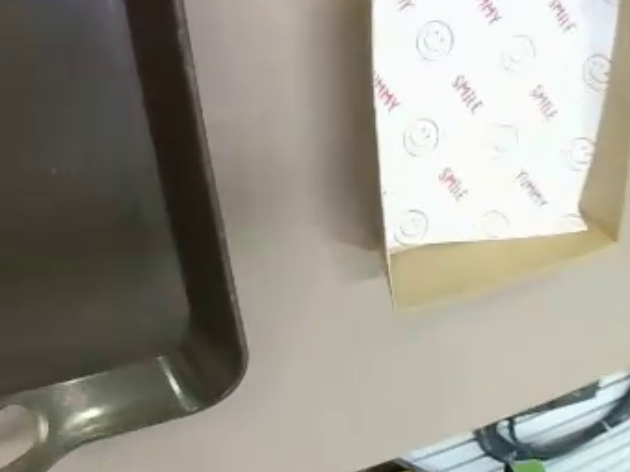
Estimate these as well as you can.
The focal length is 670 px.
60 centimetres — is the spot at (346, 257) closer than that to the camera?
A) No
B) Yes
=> B)
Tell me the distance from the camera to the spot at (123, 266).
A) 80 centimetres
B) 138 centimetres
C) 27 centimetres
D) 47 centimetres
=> C)
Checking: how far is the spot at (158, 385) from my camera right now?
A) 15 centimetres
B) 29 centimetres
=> B)
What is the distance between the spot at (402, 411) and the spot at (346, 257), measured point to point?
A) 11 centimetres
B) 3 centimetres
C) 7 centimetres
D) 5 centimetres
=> A)
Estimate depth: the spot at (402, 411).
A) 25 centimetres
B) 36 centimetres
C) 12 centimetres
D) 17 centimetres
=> B)
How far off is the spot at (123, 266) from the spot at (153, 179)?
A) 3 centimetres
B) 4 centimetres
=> B)
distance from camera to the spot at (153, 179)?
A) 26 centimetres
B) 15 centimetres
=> A)
